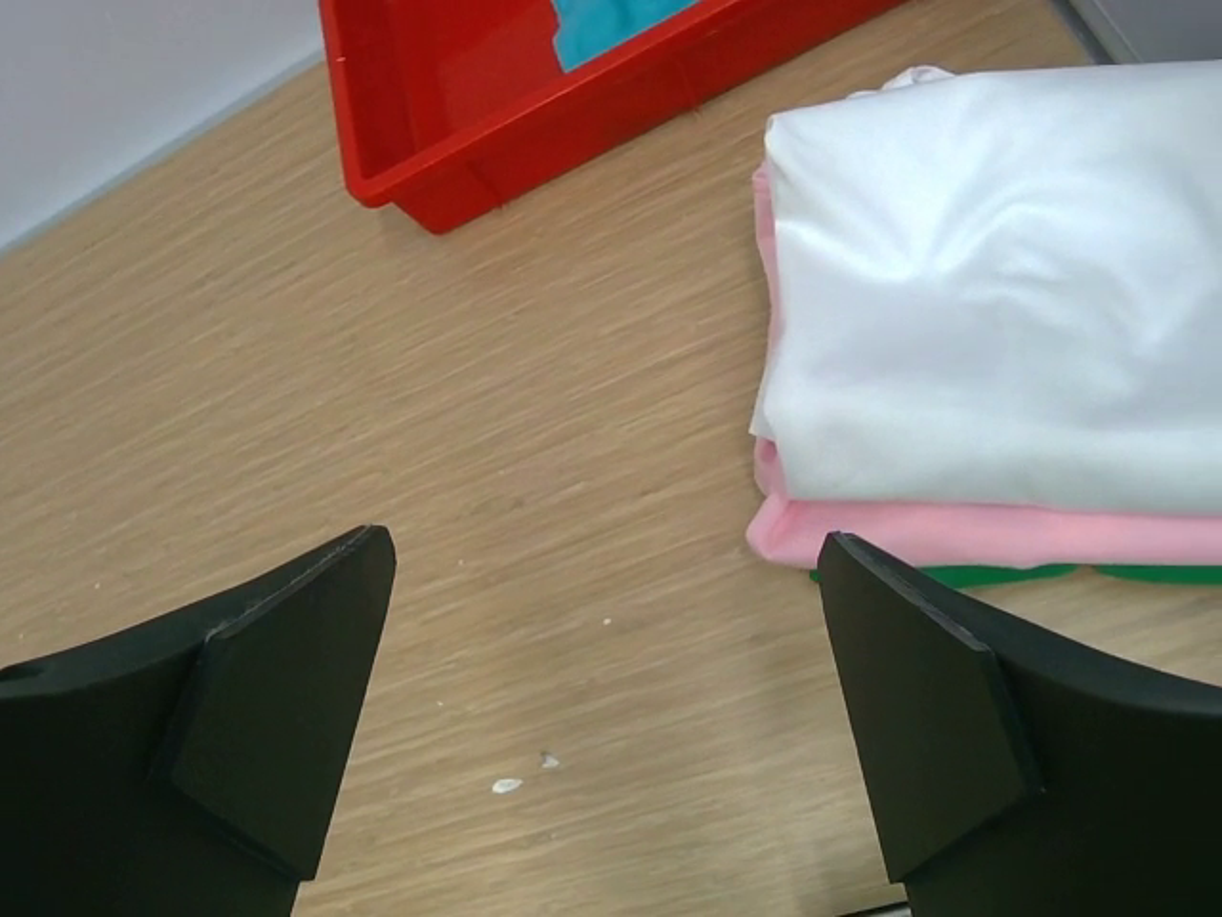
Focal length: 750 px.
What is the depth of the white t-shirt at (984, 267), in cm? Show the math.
True span ≈ 20.0 cm
Opposite edges: (984, 73), (984, 564)
Span in pixels = 564 - 73 = 491 px
Distance from the camera = focal length * true span / span in pixels = 750 * 20.0 / 491 = 30.5 cm
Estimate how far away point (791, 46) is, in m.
0.457
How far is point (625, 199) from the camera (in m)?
0.486
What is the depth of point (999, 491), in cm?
26.7
